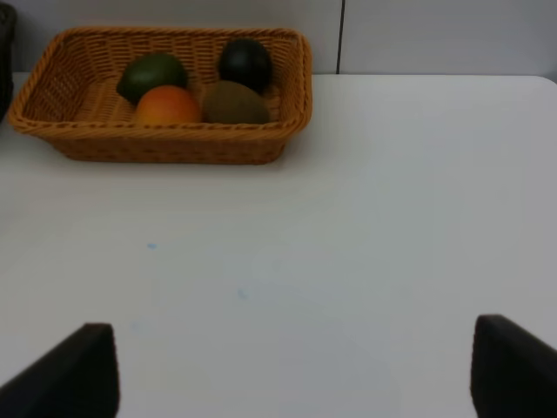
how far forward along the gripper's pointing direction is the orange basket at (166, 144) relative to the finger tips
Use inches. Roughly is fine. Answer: 16
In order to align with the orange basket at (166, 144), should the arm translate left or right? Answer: left
